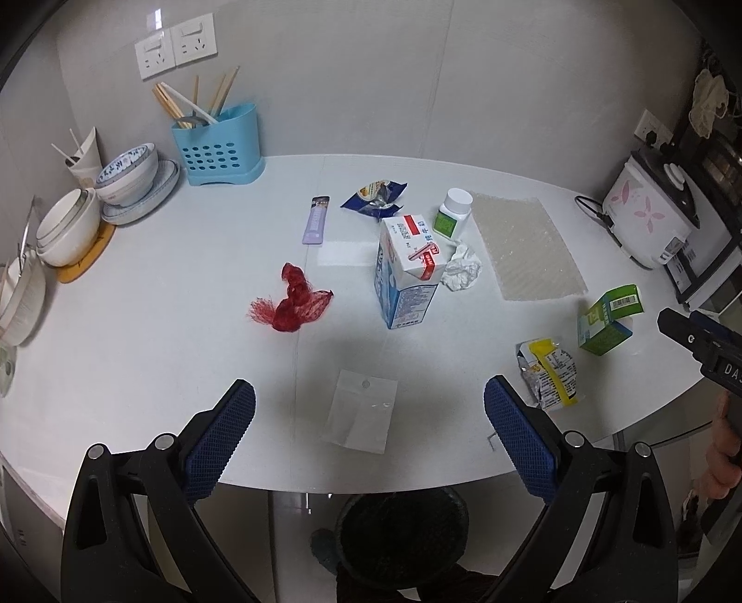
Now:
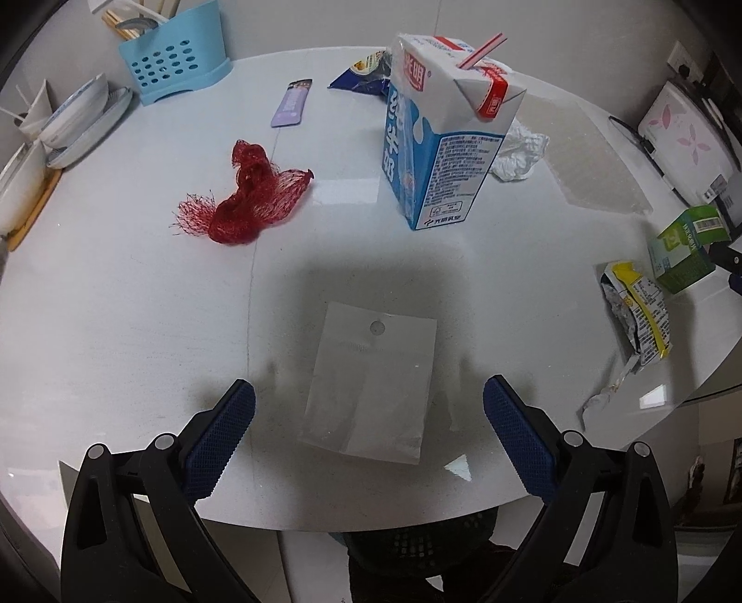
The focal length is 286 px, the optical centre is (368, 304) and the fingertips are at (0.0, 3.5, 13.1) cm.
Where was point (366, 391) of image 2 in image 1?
[357, 416]
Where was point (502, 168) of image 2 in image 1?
[451, 283]
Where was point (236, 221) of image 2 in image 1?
[287, 318]
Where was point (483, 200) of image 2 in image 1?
[436, 306]
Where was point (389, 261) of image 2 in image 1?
[374, 347]
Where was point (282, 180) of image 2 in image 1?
[315, 296]
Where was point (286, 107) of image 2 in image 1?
[312, 227]
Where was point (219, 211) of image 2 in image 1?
[277, 311]
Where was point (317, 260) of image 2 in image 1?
[334, 344]
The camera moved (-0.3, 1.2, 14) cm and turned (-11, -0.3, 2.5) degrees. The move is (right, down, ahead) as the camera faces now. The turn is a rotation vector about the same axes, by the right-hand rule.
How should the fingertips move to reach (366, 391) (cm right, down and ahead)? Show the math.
In image 1: (357, 416)
Lens distortion: too large to triangulate
Estimated depth: about 14.3 cm
Right of the camera = (x - centre x) * depth / focal length = (366 - 368) * 14.3 / 286 = -0.1 cm
Down from the camera = (y - centre y) * depth / focal length = (391 - 304) * 14.3 / 286 = 4.4 cm
From the fingertips = (right, down, depth) - fingertips = (-0.1, 4.4, 14.3) - (0.0, 3.5, 13.1) = (-0.1, 0.9, 1.2) cm
Is that point where the fingertips would close? maybe
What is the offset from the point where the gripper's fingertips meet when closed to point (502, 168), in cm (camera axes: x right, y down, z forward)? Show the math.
In image 1: (451, 283)
Lens distortion: too large to triangulate
Estimated depth: about 19.1 cm
Right of the camera: about 10.7 cm
Down from the camera: about -10.8 cm
From the fingertips = (right, down, depth) - fingertips = (10.7, -10.8, 19.1) - (0.0, 3.5, 13.1) = (10.7, -14.3, 6.0) cm
Is that point where the fingertips would close? no
